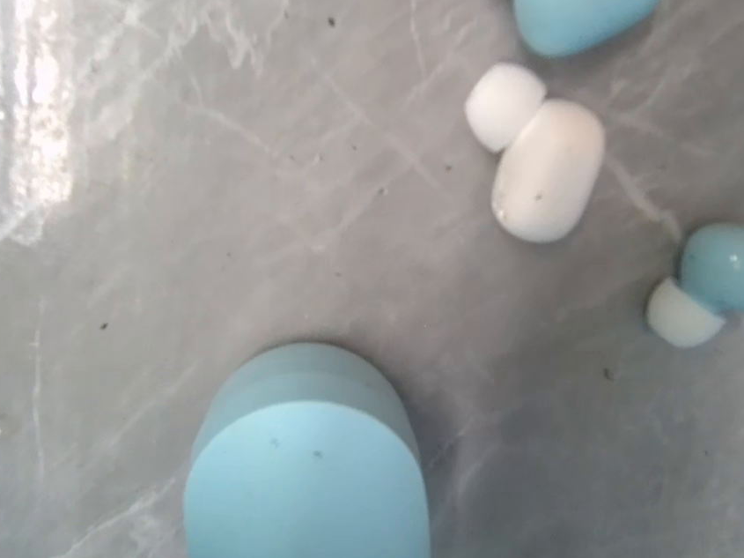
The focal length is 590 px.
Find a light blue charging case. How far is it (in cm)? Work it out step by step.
Pixel: (307, 498)
Edges: (187, 538), (426, 498)
Size in the image = sqrt((426 - 187)^2 + (538 - 498)^2) = 242 px
Actual size ≈ 3.9 cm
Depth = focal length * actual size / size in the image = 590 * 3.9 / 242 = 9.5 cm
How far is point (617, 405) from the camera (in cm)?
12.2
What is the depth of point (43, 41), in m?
0.091
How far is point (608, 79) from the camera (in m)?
0.099
